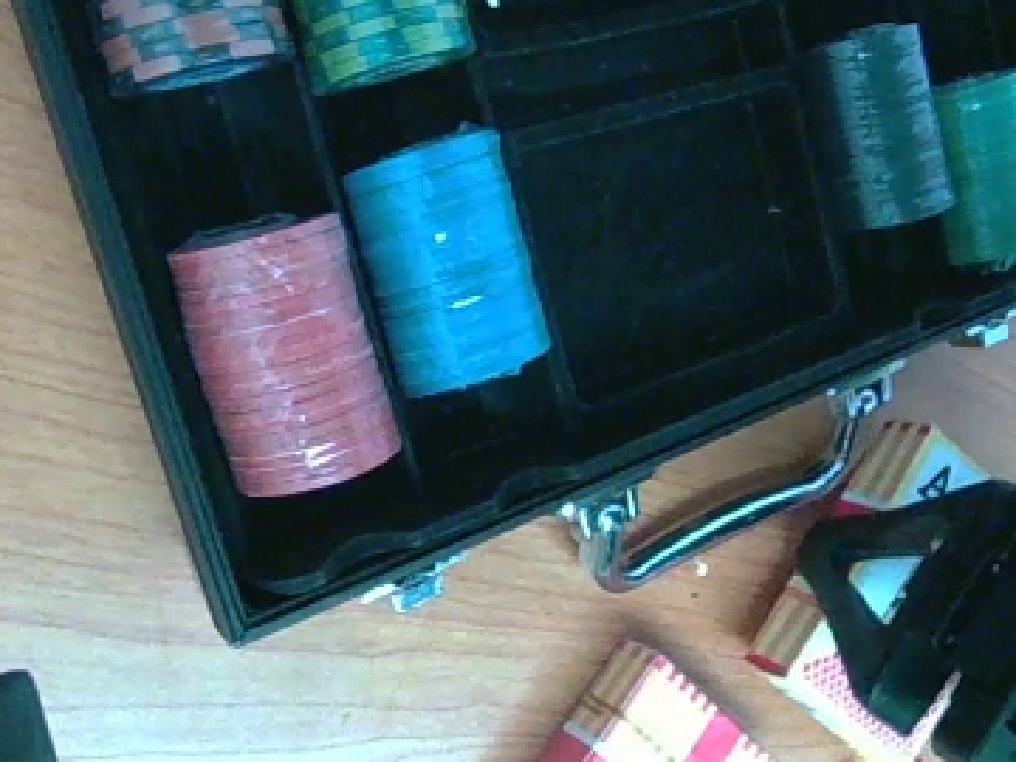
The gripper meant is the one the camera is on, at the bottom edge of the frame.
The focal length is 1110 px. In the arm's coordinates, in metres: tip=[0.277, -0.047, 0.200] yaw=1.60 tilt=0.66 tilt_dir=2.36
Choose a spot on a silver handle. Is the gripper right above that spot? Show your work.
Silver handle: pixel (622, 565)
Spot straight below the gripper: (190, 512)
Error right in the image ~ 0.118 m
Error up in the image ~ -0.025 m
Image right, in the arm's axes = (cos(yaw), sin(yaw)) = (cos(1.60), sin(1.60)) = (-0.029, 1.000)
Image up, in the arm's axes = (-sin(yaw), cos(yaw)) = (-1.000, -0.029)
Move = error right * image right + error up * image up = 0.118 * (-0.029, 1.000) + (-0.025) * (-1.000, -0.029) = (0.022, 0.119) m
Target = tip + move = (0.277, -0.047) + (0.022, 0.119) = (0.299, 0.072) m
Length of the move = sqrt(0.022**2 + 0.119**2) = 0.121 m
Lined up (within 0.02 m)? 0.121 >= 0.02, so no
